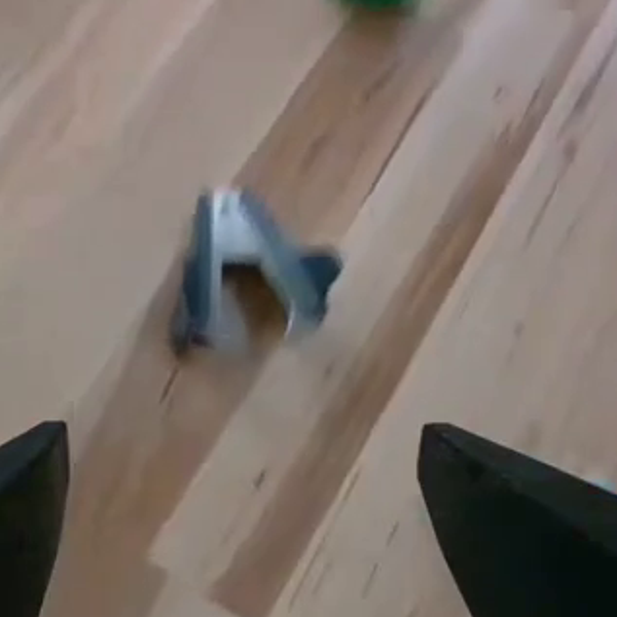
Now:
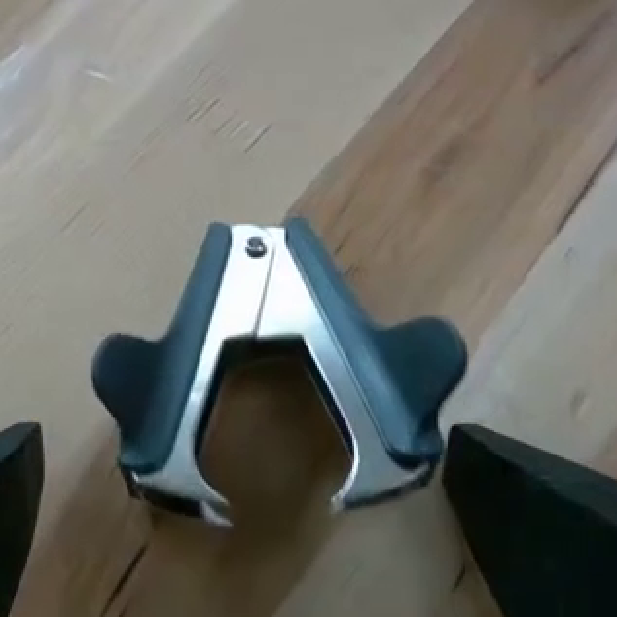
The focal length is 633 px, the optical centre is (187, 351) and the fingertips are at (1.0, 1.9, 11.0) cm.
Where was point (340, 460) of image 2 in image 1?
[278, 318]
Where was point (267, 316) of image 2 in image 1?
[239, 248]
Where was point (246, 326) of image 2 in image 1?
[229, 255]
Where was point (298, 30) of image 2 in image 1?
[228, 66]
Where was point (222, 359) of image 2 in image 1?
[218, 275]
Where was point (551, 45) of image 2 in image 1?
[371, 77]
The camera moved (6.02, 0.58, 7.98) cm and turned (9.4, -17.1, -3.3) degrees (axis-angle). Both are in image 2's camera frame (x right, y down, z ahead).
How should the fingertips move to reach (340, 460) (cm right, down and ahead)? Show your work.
In image 1: (278, 318)
Lens distortion: small
With the camera's turn undone = (278, 318) rotated by (-9.4, 17.1, 3.3) degrees = (486, 436)
Parallax in x = 486 - 340 = 146 px
Pixels from centre = 486 - 187 = 299 px
Depth = (focal length * move right - pixels from centre * move ahead) / parallax = (633 * 6.02 - 299 * 7.98) / 146 = (3810.66 - 2386.02) / 146 = 1424.64 / 146 = 9.8 cm
Right of the camera = (x - centre x) * depth / focal length = (340 - 187) * 9.8 / 633 = 2.4 cm
Down from the camera = (y - centre y) * depth / focal length = (460 - 351) * 9.8 / 633 = 1.7 cm
From the fingertips = (right, down, depth) - fingertips = (2.4, 1.7, 9.8) - (1.0, 1.9, 11.0) = (1.4, -0.2, -1.2) cm
Between the fingers? yes
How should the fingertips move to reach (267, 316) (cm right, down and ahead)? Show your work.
In image 1: (239, 248)
Lens distortion: small
With the camera's turn undone = (239, 248) rotated by (-9.4, 17.1, 3.3) degrees = (442, 359)
Parallax in x = 442 - 267 = 175 px
Pixels from centre = 442 - 187 = 255 px
Depth = (focal length * move right - pixels from centre * move ahead) / parallax = (633 * 6.02 - 255 * 7.98) / 175 = (3810.66 - 2034.9) / 175 = 1775.76 / 175 = 10.1 cm
Right of the camera = (x - centre x) * depth / focal length = (267 - 187) * 10.1 / 633 = 1.3 cm
Down from the camera = (y - centre y) * depth / focal length = (316 - 351) * 10.1 / 633 = -0.6 cm
From the fingertips = (right, down, depth) - fingertips = (1.3, -0.6, 10.1) - (1.0, 1.9, 11.0) = (0.3, -2.5, -0.9) cm
Between the fingers? no
